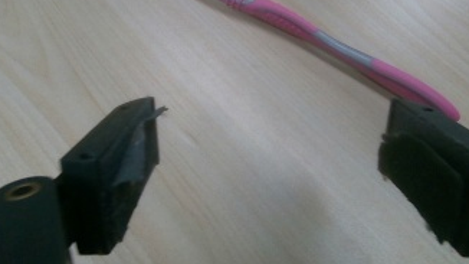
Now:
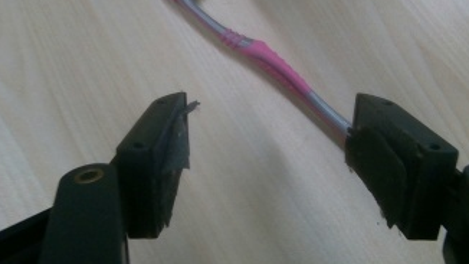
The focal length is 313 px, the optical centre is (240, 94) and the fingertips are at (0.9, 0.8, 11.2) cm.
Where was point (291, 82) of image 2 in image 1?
[298, 26]
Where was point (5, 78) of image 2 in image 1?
[28, 66]
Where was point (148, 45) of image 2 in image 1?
[160, 19]
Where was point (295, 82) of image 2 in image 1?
[302, 25]
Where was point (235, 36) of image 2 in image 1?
out of view
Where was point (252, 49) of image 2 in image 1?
[256, 4]
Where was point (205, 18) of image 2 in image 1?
out of view
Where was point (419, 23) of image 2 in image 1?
out of view
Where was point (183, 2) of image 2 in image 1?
out of view
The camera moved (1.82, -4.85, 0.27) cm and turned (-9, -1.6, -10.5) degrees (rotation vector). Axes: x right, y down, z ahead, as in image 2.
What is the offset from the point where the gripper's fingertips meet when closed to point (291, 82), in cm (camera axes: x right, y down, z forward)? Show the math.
Match in image 1: (298, 26)
Lens distortion: small
Without the rotation = (298, 26) rotated by (9, 1.6, 10.5) degrees = (327, -15)
Disparity in y = -15 - 82 = -97 px
Pixels from centre = -15 - 94 = -109 px
Depth = (focal length × move down - pixels from centre × move ahead) / disparity = (313 × (-4.85) - (-109) × 0.27) / (-97) = (-1518.05 - (-29.43)) / (-97) = -1488.62 / (-97) = 15.3 cm
Right of the camera = (x - centre x) × depth / focal length = (291 - 240) × 15.3 / 313 = 2.5 cm
Down from the camera = (y - centre y) × depth / focal length = (82 - 94) × 15.3 / 313 = -0.6 cm
From the fingertips = (right, down, depth) - fingertips = (2.5, -0.6, 15.3) - (0.9, 0.8, 11.2) = (1.6, -1.4, 4.1) cm
Would the fingertips close on that exact spot? no
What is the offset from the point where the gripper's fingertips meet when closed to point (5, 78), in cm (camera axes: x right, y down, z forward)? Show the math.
Match in image 1: (28, 66)
Lens distortion: small
Without the rotation = (28, 66) rotated by (9, 1.6, 10.5) degrees = (46, -22)
Disparity in y = -22 - 78 = -100 px
Pixels from centre = -22 - 94 = -116 px
Depth = (focal length × move down - pixels from centre × move ahead) / disparity = (313 × (-4.85) - (-116) × 0.27) / (-100) = (-1518.05 - (-31.32)) / (-100) = -1486.73 / (-100) = 14.9 cm
Right of the camera = (x - centre x) × depth / focal length = (5 - 240) × 14.9 / 313 = -11.2 cm
Down from the camera = (y - centre y) × depth / focal length = (78 - 94) × 14.9 / 313 = -0.8 cm
From the fingertips = (right, down, depth) - fingertips = (-11.2, -0.8, 14.9) - (0.9, 0.8, 11.2) = (-12.1, -1.6, 3.7) cm
Would the fingertips close on that exact spot? no
